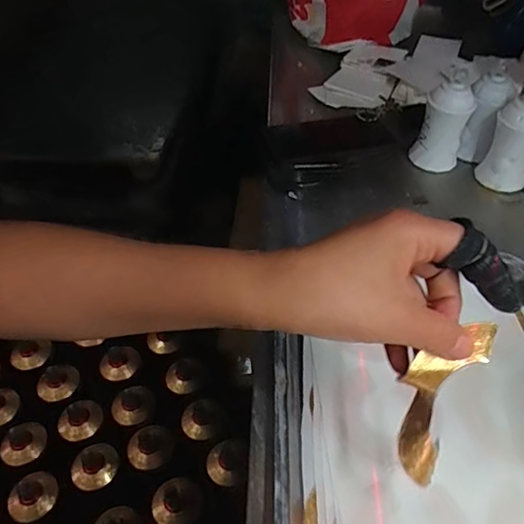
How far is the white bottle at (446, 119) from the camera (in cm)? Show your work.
Edges: (463, 66), (427, 172)
Real span ≈ 13.4 cm
Span in pixels = sqrt((463 - 427)^2 + (172 - 66)^2) = 112 px
Focal length ≈ 500 px
Depth = focal length * real span / span in pixels = 500 * 13.4 / 112 = 59.8 cm
